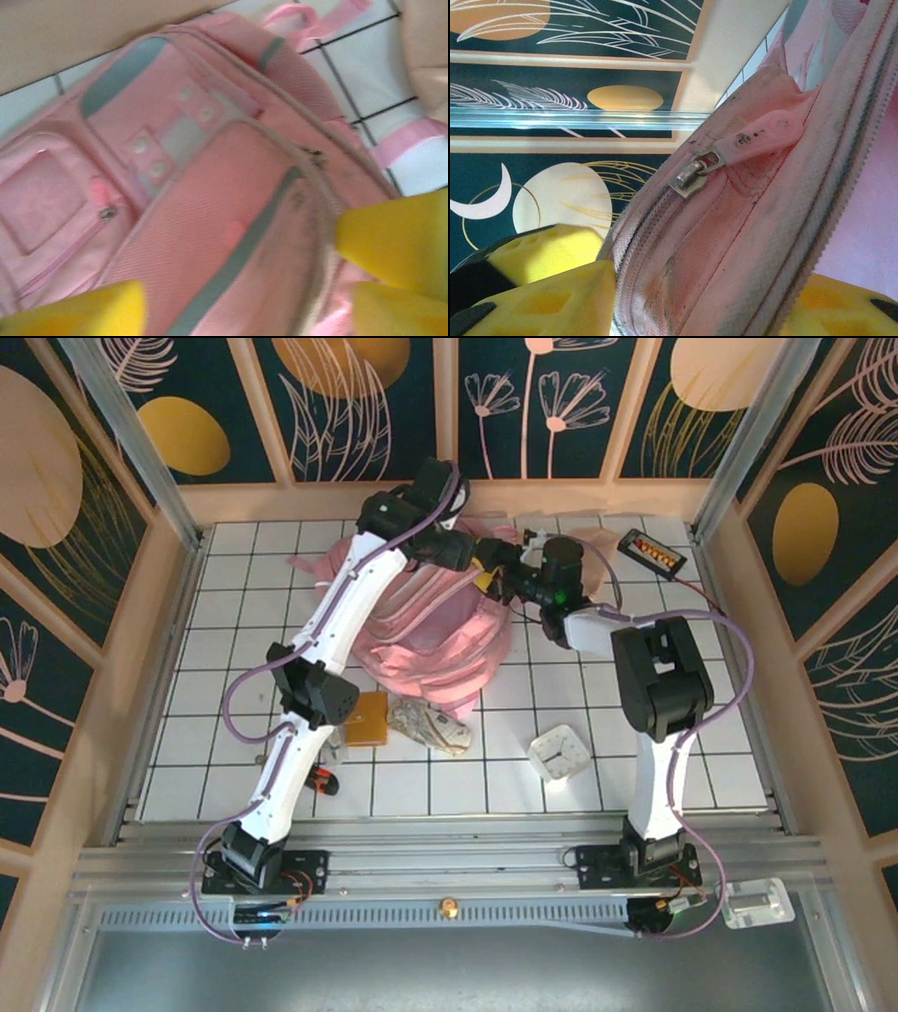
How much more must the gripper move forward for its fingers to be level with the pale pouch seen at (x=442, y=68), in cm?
25.6 centimetres.

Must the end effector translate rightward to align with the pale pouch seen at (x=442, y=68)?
Yep.

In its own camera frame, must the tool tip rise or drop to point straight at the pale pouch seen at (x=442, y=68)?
Up.

